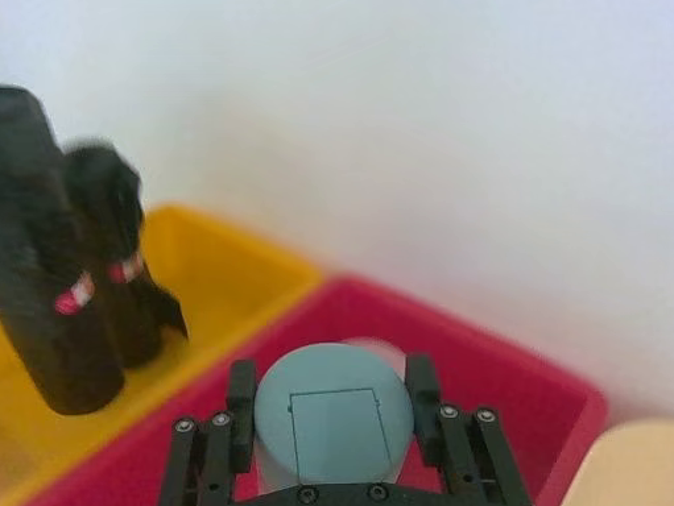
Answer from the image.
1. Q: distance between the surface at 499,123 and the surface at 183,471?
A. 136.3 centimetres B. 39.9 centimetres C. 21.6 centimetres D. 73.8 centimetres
C. 21.6 centimetres
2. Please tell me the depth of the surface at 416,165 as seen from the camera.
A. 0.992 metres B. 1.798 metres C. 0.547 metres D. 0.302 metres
D. 0.302 metres
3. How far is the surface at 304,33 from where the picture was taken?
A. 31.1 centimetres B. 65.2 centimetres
A. 31.1 centimetres
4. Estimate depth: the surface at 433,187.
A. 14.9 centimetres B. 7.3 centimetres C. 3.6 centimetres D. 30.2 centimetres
D. 30.2 centimetres
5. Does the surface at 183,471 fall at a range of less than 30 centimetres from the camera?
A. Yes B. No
A. Yes
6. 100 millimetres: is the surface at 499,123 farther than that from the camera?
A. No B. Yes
B. Yes
